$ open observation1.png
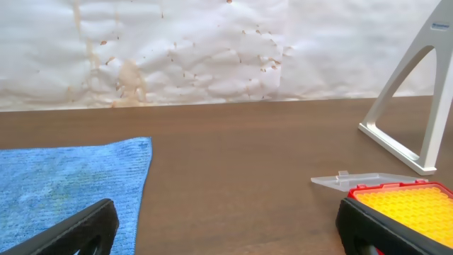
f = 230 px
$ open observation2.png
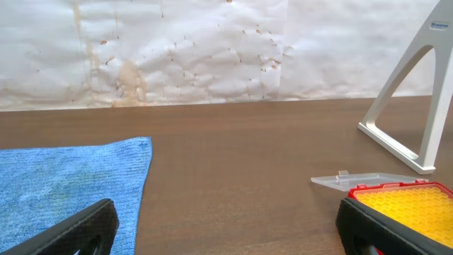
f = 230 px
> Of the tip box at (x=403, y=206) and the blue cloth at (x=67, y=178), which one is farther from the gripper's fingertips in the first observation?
blue cloth
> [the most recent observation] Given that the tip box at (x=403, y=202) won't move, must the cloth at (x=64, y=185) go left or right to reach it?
right
